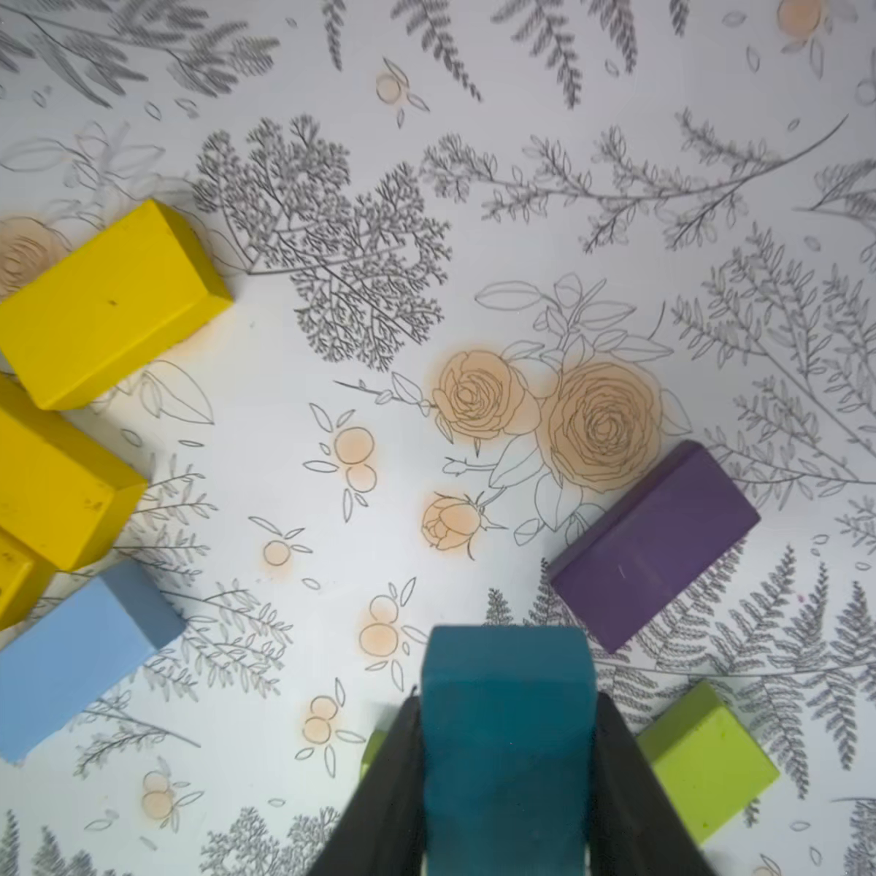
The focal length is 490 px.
* **length of the purple block @ [652, 542] (millimetres):** 60
* **deeper of the light blue block @ [68, 659] and the teal block @ [508, 750]:** light blue block
* **the lime green block @ [705, 761] depth value (millimetres):** 152
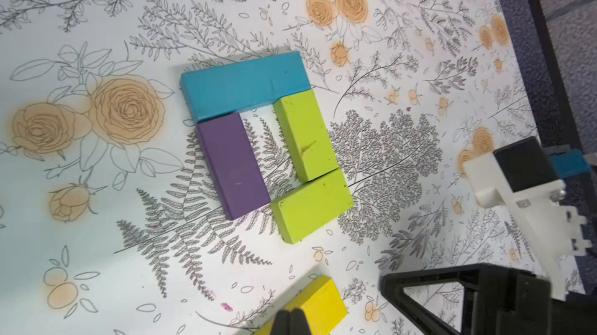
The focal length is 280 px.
* **the teal block @ [242, 88] depth value (millimetres):** 189
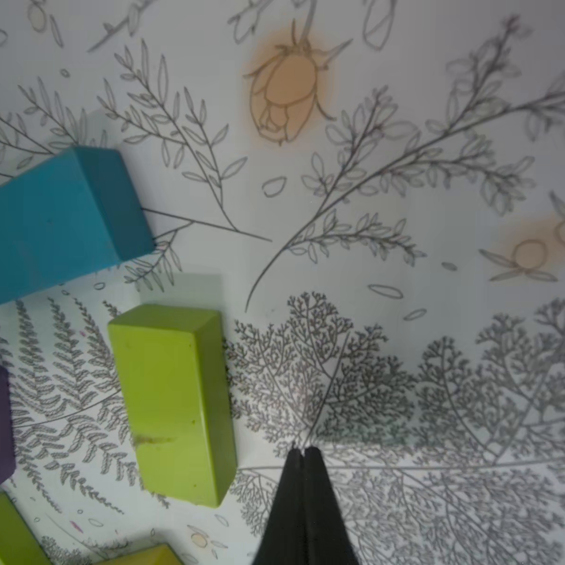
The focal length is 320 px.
* **the short lime green block @ [174, 401] depth value (millimetres):** 94
